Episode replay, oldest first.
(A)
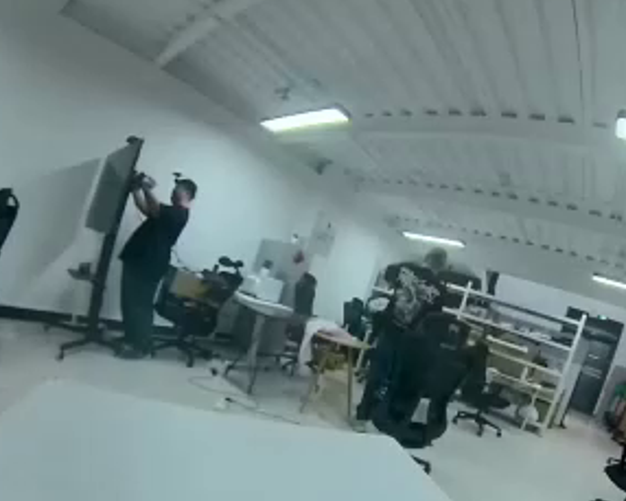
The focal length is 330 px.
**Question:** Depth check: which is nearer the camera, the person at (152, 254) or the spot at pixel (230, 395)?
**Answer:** the spot at pixel (230, 395)

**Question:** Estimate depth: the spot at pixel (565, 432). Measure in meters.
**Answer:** around 3.61 metres

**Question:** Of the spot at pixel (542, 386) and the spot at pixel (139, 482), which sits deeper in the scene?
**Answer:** the spot at pixel (542, 386)

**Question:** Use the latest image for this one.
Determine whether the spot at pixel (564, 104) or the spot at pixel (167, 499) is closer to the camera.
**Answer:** the spot at pixel (167, 499)

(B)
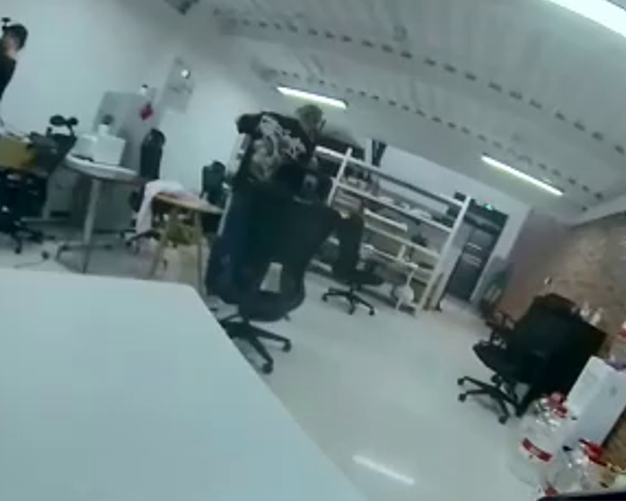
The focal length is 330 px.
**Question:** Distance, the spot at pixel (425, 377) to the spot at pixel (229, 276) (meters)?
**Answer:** around 1.68 metres

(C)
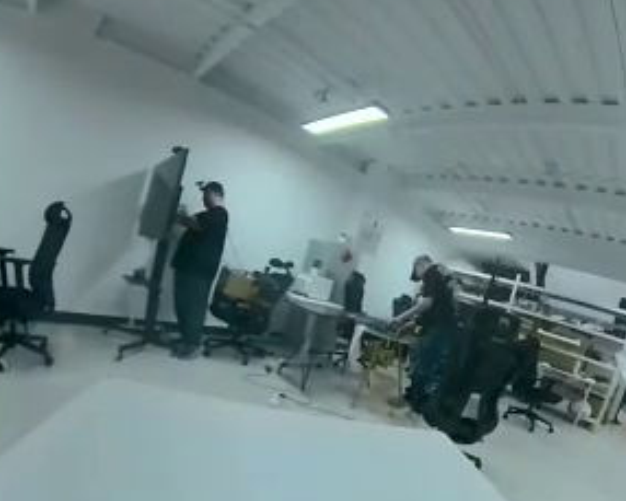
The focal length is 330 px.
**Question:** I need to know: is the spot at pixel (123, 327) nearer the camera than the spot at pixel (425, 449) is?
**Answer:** no

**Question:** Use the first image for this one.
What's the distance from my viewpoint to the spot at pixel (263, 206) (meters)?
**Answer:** around 4.38 metres

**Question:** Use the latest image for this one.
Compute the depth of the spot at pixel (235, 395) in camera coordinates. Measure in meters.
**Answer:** around 2.37 metres

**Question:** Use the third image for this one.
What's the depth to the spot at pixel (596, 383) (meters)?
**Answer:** around 2.82 metres

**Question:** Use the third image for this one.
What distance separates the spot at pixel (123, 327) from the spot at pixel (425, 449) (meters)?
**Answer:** around 3.52 metres

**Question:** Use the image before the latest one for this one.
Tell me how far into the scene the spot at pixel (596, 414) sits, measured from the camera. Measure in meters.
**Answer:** around 1.27 metres

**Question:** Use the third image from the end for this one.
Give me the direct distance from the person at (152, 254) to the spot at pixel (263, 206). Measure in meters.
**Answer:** around 1.66 metres

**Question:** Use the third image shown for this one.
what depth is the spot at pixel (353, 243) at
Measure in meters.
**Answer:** around 4.71 metres

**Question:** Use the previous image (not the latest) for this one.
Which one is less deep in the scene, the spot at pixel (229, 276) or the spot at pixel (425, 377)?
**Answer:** the spot at pixel (229, 276)

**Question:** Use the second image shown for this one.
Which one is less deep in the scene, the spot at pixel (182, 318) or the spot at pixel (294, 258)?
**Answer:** the spot at pixel (182, 318)

